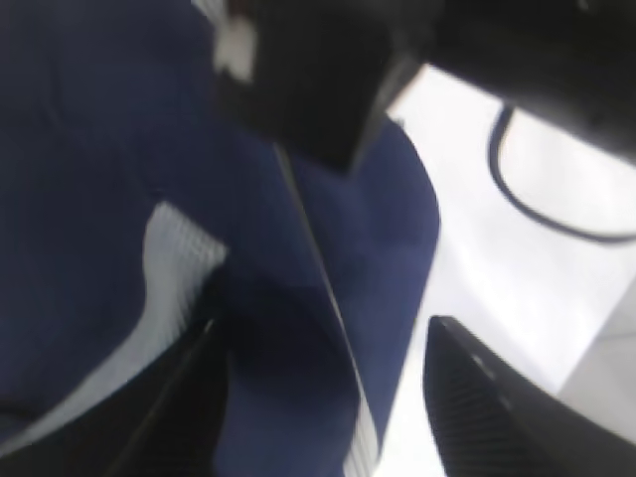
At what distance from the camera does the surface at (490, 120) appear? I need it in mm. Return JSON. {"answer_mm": 512}
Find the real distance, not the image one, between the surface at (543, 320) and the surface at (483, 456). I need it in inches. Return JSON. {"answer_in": 17.5}
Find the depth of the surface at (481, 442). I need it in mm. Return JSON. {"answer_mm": 85}
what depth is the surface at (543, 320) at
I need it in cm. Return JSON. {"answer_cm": 48.1}
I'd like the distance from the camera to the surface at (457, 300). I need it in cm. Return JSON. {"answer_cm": 43.2}
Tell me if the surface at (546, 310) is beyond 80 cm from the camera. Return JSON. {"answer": false}
